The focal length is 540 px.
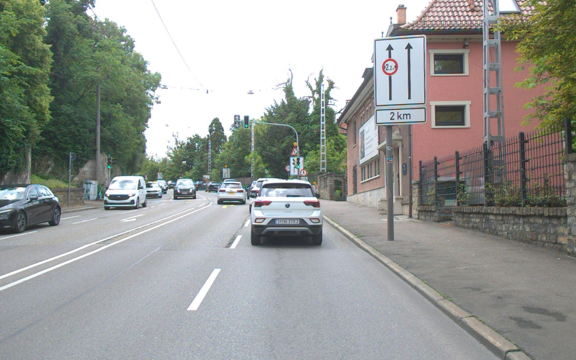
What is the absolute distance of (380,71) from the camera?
13032 millimetres

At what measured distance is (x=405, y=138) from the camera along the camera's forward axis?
850 inches

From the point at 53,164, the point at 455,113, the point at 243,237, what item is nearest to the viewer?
the point at 243,237

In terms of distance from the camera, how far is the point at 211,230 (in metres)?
17.1

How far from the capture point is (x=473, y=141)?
65.9 ft

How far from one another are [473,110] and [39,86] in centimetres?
2458

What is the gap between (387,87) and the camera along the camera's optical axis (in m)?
13.0

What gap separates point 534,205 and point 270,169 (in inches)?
2094

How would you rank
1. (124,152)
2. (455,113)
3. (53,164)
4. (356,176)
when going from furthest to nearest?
1. (124,152)
2. (53,164)
3. (356,176)
4. (455,113)

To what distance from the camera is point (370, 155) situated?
2897 centimetres

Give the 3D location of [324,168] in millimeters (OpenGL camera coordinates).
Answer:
(2981, 896, -44505)

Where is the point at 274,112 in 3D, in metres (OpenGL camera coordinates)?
(-1.43, 6.77, -57.37)

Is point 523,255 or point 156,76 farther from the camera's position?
point 156,76

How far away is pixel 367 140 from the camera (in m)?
29.9

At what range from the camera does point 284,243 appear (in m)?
13.6

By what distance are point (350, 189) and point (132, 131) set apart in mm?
20411

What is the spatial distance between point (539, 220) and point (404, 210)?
10.9 m

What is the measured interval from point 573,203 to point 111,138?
3842 centimetres

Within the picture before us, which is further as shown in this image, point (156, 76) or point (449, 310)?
point (156, 76)

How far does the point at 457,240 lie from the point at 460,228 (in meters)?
2.78

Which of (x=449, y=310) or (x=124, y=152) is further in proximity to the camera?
(x=124, y=152)

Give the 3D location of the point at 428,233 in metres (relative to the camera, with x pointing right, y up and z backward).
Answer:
(3.65, -1.33, -14.05)

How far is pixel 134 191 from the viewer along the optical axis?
30.9 m
